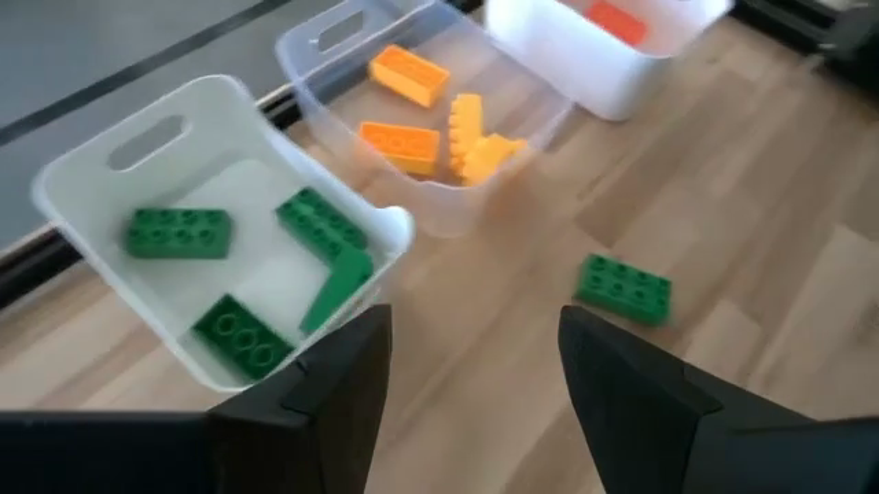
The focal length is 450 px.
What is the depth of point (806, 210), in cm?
39.5
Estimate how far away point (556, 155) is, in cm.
40.4
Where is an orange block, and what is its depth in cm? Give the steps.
Location: (401, 70)
Edges: (375, 58), (441, 91)
Size in pixels = √((441 − 375)² + (91 − 58)²) = 74 px
Real size ≈ 6.8 cm
Depth = focal length × real size / size in pixels = 450 × 6.8 / 74 = 41.4 cm
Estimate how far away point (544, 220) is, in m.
0.37
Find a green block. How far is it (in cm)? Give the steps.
Location: (621, 288)
Edges: (581, 274), (669, 306)
Size in pixels = √((669 − 581)² + (306 − 274)²) = 94 px
Real size ≈ 6.6 cm
Depth = focal length × real size / size in pixels = 450 × 6.6 / 94 = 31.6 cm
